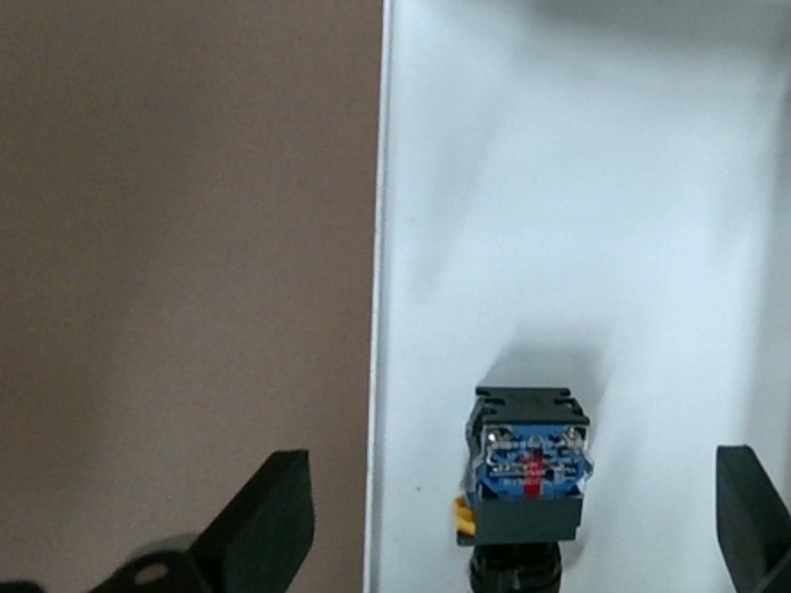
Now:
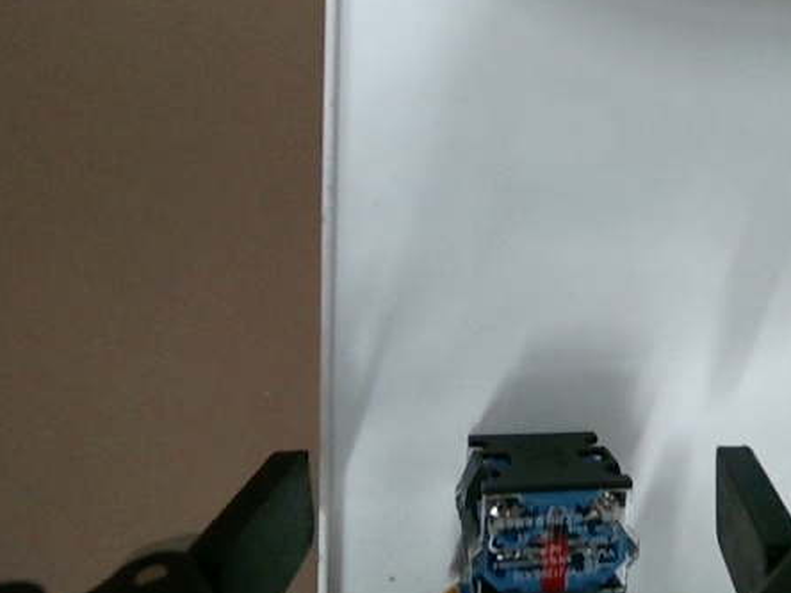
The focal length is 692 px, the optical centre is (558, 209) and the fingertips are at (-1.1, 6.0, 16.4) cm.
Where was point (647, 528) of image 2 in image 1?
[601, 455]
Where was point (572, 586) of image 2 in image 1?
[545, 492]
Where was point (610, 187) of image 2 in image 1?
[587, 211]
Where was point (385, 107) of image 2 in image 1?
[424, 153]
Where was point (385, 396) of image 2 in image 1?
[418, 356]
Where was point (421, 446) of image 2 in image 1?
[442, 392]
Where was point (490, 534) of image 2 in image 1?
[488, 452]
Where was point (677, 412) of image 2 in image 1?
[633, 375]
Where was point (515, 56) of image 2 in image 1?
[522, 116]
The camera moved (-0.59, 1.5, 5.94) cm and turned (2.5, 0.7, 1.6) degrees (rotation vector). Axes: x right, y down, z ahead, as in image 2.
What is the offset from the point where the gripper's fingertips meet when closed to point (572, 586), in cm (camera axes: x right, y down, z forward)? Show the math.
In image 1: (545, 492)
Lens distortion: small
With the camera's turn undone = (545, 492) rotated by (-2.5, -0.7, -1.6) degrees = (545, 528)
Parallax in y = 528 - 586 = -58 px
Pixels from centre = 528 - 209 = 319 px
Depth = (focal length · move down - pixels from centre · move ahead) / parallax = (692 · 1.5 - 319 · 5.94) / (-58) = (1038 - 1894.86) / (-58) = -856.86 / (-58) = 14.8 cm
Right of the camera = (x - centre x) · depth / focal length = (572 - 558) · 14.8 / 692 = 0.3 cm
Down from the camera = (y - centre y) · depth / focal length = (586 - 209) · 14.8 / 692 = 8.1 cm
Offset = (right, down, depth) - fingertips = (0.3, 8.1, 14.8) - (-1.1, 6.0, 16.4) = (1.4, 2.1, -1.6) cm
Between the fingers? no
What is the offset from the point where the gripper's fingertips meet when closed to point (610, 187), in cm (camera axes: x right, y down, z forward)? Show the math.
In image 1: (587, 211)
Lens distortion: small
With the camera's turn undone = (587, 211) rotated by (-2.5, -0.7, -1.6) degrees = (579, 241)
Parallax in y = 241 - 187 = 54 px
Pixels from centre = 241 - 209 = 32 px
Depth = (focal length · move down - pixels from centre · move ahead) / parallax = (692 · 1.5 - 32 · 5.94) / 54 = (1038 - 190.08) / 54 = 847.92 / 54 = 15.7 cm
Right of the camera = (x - centre x) · depth / focal length = (610 - 558) · 15.7 / 692 = 1.2 cm
Down from the camera = (y - centre y) · depth / focal length = (187 - 209) · 15.7 / 692 = -0.5 cm
Offset = (right, down, depth) - fingertips = (1.2, -0.5, 15.7) - (-1.1, 6.0, 16.4) = (2.3, -6.5, -0.7) cm
Between the fingers? no
